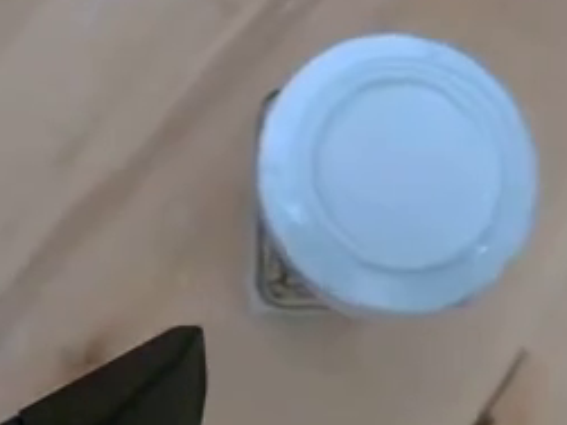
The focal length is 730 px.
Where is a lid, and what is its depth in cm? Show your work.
Pixel: (396, 148)
Opposite edges: (258, 174), (536, 174)
Size in the image = 536 − 258 = 278 px
Physical size ≈ 5.0 cm
Distance from the camera = focal length × physical size ÷ size in the image = 730 × 5.0 ÷ 278 = 13.1 cm
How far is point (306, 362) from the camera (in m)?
0.233
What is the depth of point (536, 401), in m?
0.247
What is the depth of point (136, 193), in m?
0.227
